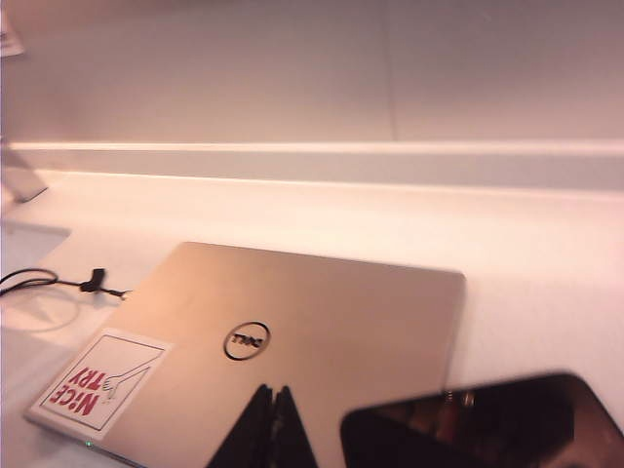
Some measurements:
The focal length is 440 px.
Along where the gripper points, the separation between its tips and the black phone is 4.7 inches.
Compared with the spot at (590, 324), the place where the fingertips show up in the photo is lower.
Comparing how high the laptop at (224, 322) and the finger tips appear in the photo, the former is higher.
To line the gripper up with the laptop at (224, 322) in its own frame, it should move 3.2 inches left and 7.8 inches down.
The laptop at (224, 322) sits 12.5 inches from the gripper's fingertips.
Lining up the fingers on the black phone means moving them 6.0 inches right and 6.6 inches down.
